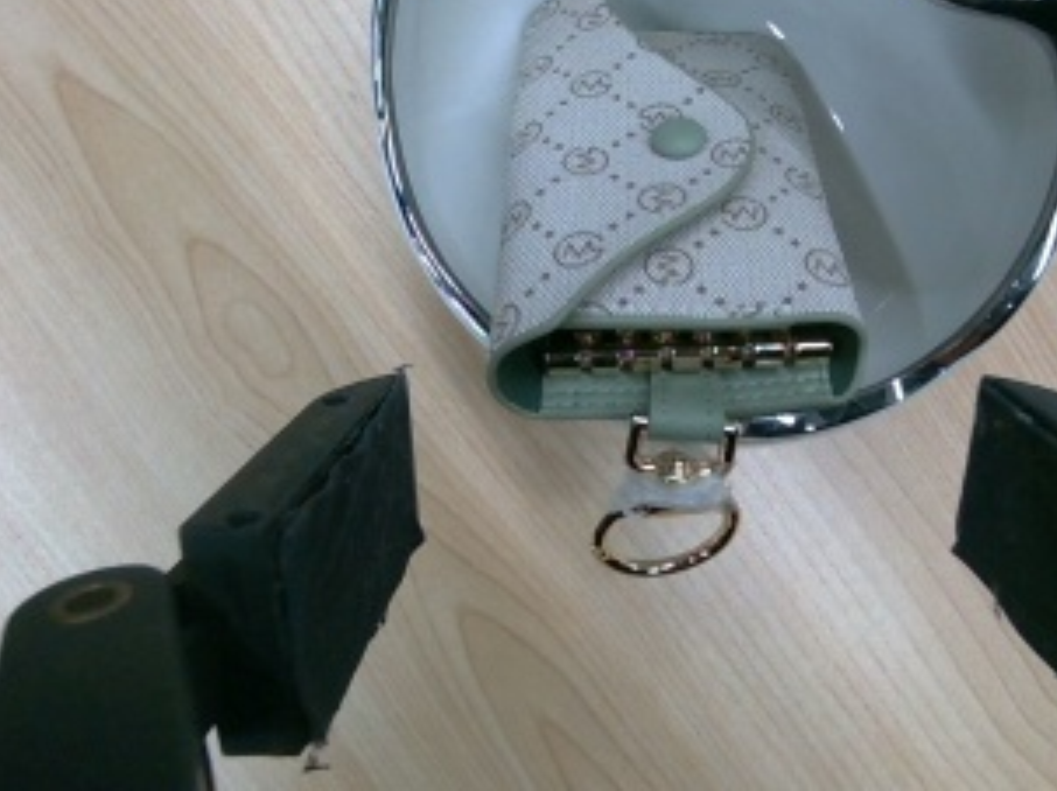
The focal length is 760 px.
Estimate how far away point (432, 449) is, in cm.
21.2
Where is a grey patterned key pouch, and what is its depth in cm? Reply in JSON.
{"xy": [677, 323], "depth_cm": 12.3}
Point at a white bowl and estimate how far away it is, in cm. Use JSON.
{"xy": [946, 40], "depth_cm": 14.7}
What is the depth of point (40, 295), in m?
0.20
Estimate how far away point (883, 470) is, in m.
0.23
